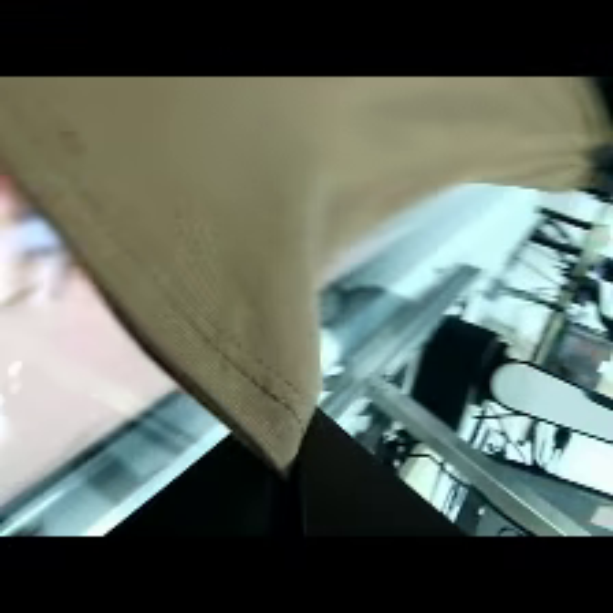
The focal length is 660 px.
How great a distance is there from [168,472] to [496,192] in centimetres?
61.6

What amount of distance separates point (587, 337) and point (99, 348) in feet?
10.023

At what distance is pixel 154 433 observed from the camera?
0.387 meters

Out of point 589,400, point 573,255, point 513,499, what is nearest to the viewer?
point 513,499

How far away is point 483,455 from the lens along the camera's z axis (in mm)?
580

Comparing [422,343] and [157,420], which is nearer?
[157,420]

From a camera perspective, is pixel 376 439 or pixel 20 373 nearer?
pixel 20 373

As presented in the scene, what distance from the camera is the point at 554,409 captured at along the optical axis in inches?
29.41

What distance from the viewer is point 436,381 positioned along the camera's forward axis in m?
0.773

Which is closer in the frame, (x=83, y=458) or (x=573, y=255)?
(x=83, y=458)

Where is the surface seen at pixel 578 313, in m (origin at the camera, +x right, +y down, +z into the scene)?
(1.316, -0.017, 2.952)

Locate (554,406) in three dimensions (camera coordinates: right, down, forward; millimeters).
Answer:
(305, 102, 746)

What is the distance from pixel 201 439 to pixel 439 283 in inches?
17.83

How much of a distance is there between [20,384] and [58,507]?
84 millimetres

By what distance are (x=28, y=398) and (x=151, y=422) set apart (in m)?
0.100

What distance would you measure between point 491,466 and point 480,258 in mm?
433

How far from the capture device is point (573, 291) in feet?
9.334

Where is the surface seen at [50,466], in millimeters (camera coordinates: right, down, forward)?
(-116, 74, 323)

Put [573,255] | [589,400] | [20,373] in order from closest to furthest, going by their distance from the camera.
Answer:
[20,373], [589,400], [573,255]

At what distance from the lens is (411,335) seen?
0.728 m

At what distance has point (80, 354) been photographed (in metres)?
0.310

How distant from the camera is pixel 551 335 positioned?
3.015m

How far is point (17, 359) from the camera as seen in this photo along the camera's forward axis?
279 millimetres
